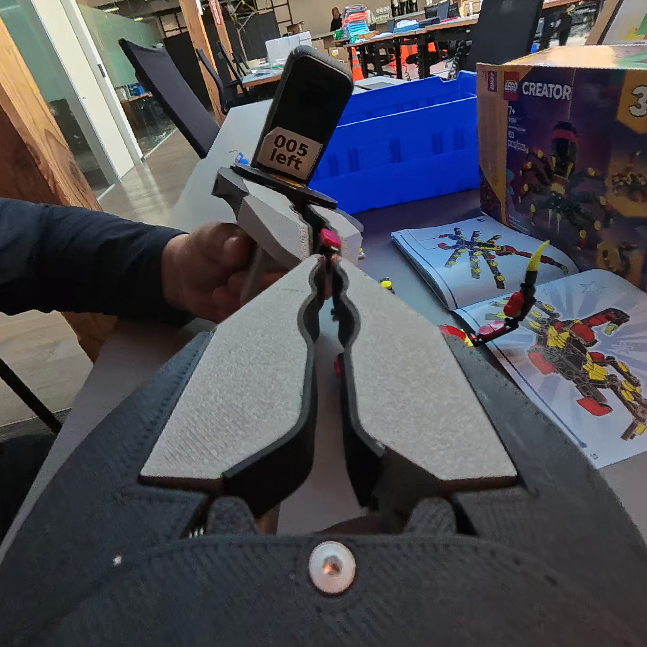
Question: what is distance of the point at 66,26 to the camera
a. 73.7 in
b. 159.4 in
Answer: b.

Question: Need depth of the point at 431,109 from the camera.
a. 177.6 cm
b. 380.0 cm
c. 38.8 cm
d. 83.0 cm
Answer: c.

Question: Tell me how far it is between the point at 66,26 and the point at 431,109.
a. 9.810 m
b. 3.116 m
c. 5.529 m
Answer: c.

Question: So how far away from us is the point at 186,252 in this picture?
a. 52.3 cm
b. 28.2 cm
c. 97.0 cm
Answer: b.

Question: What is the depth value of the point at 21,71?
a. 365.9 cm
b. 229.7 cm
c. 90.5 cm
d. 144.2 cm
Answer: c.

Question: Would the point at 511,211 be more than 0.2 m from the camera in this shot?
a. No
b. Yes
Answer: b.

